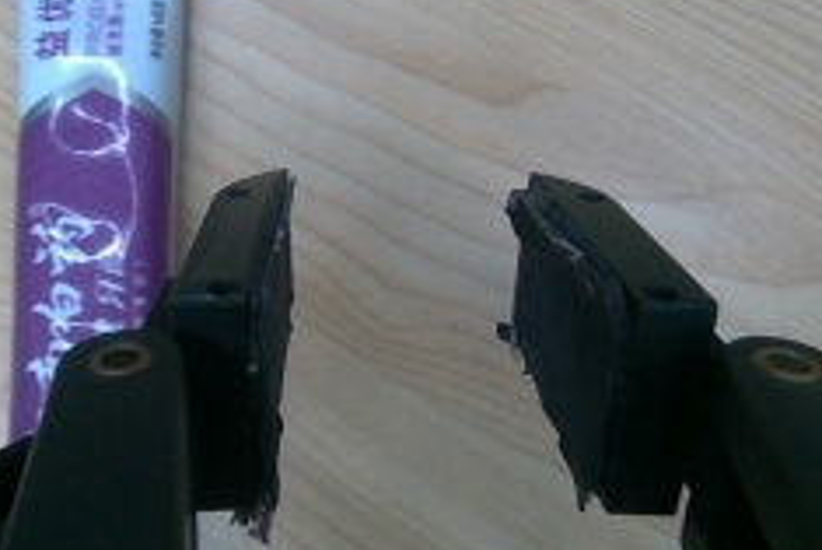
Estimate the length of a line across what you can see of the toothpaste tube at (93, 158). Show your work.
True size ≈ 3.3 cm
Endpoints: (19, 158), (172, 160)
Size in pixels = √((172 − 19)² + (160 − 158)²) = 153 px
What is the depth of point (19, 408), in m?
0.146
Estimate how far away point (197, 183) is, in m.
0.183
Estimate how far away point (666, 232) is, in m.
0.186
